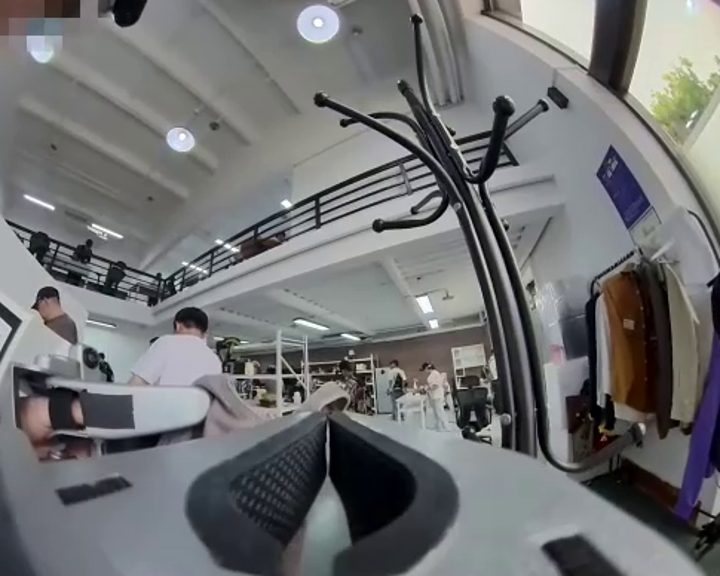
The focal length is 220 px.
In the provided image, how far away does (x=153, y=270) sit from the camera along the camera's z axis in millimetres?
6049

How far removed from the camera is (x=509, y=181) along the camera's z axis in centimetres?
188.3

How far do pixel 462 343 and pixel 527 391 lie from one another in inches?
244.72

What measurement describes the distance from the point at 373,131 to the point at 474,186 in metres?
3.913

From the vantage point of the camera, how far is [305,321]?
15.384 feet

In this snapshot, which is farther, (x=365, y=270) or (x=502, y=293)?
(x=365, y=270)

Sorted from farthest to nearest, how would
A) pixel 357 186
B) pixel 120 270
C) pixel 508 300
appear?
pixel 120 270 → pixel 357 186 → pixel 508 300

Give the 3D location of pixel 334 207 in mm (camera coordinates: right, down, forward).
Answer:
(-328, -1113, 2978)

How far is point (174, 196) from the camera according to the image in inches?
185.60

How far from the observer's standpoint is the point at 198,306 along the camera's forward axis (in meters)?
3.419

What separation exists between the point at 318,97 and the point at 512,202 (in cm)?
229.5

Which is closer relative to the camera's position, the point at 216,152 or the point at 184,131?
the point at 184,131

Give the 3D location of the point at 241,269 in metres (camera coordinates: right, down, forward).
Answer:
(-1.744, -0.294, 3.017)

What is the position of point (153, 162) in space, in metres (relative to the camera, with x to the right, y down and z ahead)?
(-4.872, -3.205, 3.713)

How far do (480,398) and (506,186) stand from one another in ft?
9.600

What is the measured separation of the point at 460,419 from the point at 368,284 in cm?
265.8

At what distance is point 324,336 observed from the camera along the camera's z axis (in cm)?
530.2

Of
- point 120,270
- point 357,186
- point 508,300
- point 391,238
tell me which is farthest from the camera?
point 120,270

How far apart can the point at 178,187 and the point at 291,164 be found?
145.02 inches

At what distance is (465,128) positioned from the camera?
2630mm

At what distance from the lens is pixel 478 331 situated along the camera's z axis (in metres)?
5.605

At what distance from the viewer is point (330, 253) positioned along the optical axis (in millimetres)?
2540
